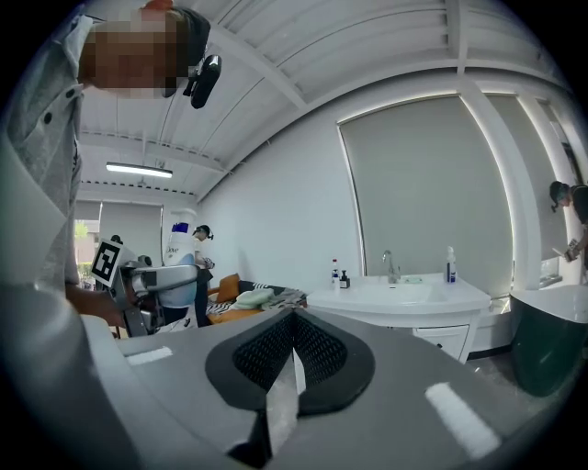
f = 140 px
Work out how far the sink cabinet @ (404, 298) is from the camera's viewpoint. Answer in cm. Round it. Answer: 57 centimeters.
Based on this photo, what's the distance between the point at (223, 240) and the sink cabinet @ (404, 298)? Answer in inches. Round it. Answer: 110 inches.
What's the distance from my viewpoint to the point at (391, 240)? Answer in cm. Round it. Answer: 109 centimeters.
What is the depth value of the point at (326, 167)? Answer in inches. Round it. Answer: 51 inches.
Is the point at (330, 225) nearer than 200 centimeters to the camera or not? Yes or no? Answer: Yes.
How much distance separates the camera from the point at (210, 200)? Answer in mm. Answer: 3064 millimeters.
